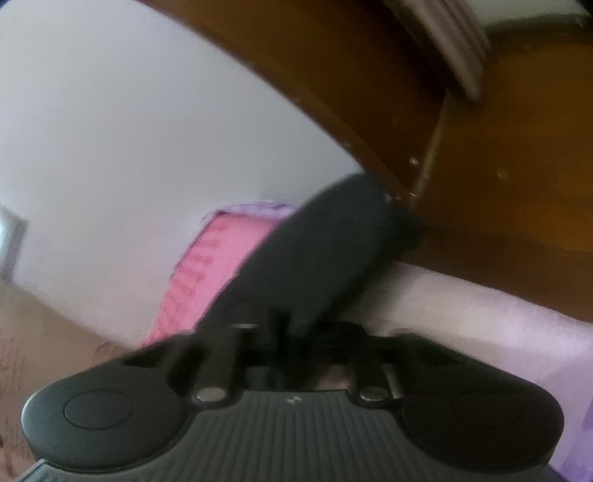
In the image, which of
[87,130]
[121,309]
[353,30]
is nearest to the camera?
[87,130]

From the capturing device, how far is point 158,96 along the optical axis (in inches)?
14.59

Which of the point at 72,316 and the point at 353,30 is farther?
the point at 353,30

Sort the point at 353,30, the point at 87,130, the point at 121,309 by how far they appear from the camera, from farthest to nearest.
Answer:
the point at 353,30
the point at 121,309
the point at 87,130

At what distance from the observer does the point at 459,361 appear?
0.066 meters

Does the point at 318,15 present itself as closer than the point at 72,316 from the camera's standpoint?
No

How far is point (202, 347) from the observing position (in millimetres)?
83

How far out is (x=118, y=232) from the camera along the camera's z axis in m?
0.394

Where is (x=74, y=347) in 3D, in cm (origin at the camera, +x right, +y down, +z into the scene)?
(-41.5, 17.6, 36.6)

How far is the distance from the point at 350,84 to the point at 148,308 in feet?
2.021

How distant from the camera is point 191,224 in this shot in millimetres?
457

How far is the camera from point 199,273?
383mm

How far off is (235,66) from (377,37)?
39.8cm

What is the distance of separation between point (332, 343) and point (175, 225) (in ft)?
1.380

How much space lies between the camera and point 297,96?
19.30 inches

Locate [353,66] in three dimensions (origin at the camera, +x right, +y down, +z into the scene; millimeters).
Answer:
(126, -422, 516)

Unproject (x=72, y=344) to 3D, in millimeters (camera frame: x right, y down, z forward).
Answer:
(-417, 169, 365)

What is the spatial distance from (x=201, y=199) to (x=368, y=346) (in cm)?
43.7

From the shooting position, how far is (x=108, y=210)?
37.8cm

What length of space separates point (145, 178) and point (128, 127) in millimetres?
96

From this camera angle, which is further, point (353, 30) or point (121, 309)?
point (353, 30)

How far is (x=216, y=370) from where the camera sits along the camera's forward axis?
66 mm

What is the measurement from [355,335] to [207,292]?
0.880 ft
